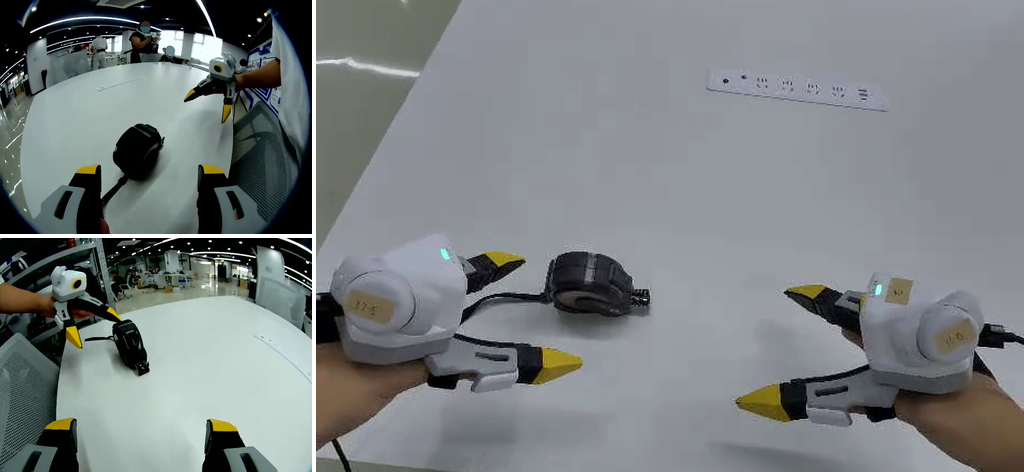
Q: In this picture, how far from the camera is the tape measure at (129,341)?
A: 251 mm
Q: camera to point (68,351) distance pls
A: 363 mm
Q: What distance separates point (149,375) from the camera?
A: 250 mm
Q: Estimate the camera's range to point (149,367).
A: 272 mm
